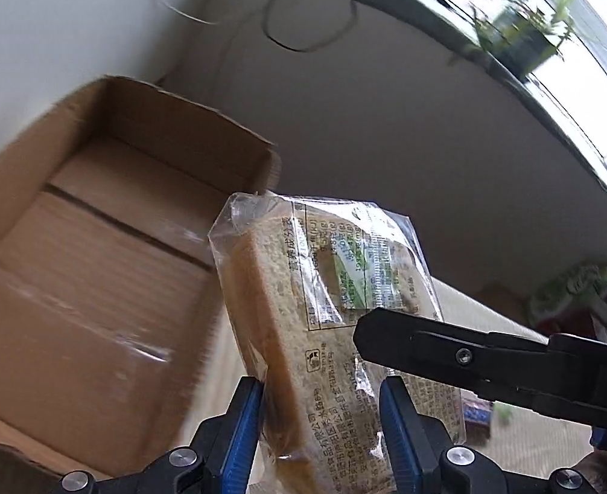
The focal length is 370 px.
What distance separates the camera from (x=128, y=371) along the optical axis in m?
0.20

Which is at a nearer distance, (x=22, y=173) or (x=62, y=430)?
(x=62, y=430)

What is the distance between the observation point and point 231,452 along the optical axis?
0.08 m

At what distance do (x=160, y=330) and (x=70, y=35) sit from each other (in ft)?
0.92

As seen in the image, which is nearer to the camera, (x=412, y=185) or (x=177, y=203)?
(x=177, y=203)

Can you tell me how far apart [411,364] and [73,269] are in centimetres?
21.9

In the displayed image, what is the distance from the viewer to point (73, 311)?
20.1cm

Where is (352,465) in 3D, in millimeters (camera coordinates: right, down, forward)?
(15, 70, 104)

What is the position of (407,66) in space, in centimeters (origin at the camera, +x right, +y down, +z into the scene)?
(17.7, -32.3, 58.0)

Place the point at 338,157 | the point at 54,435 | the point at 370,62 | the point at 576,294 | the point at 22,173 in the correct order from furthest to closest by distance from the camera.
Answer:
the point at 576,294
the point at 338,157
the point at 370,62
the point at 22,173
the point at 54,435

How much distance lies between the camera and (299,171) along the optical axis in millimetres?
785

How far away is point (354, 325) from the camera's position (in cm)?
12.6

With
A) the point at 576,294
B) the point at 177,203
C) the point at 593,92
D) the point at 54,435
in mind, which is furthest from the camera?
the point at 593,92

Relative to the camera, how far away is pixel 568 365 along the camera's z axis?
0.08 m

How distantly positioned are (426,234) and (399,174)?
191 millimetres

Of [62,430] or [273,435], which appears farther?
[62,430]

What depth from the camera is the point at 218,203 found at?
1.004 feet

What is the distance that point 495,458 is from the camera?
0.967ft

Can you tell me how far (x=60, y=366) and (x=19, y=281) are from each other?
0.07 metres

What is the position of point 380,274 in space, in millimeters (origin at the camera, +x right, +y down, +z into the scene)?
(30, 11, 143)

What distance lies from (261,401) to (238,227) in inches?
2.35

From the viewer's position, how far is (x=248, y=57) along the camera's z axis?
0.61 meters
